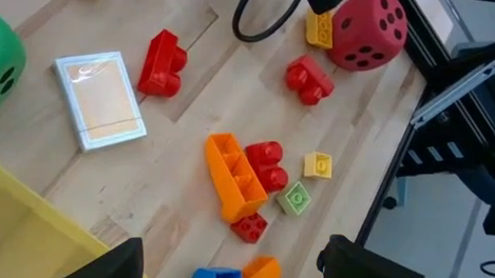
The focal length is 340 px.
Question: Shifting my gaze from the green block near (x=294, y=198) to the red block near (x=168, y=57) in this shot, do my eyes move right or left?
Answer: Left

Question: Pulling a blind down over this picture from the top, which disappears first: the red block near (x=168, y=57) or the green block near (x=294, y=198)?
Answer: The red block

Question: To slide the red block near (x=168, y=57) to the horizontal centre of the photo, which way should it move, right or left?
Answer: Right

Question: If the red die near (x=369, y=19) slid sideways at a constant speed, which way, right or left, would get it out of the photo later?
Answer: Left

Question: Which side of the red die near (x=369, y=19) is the midpoint between the green block near (x=294, y=198) and the red die near (x=369, y=19), left or right?
Answer: Left

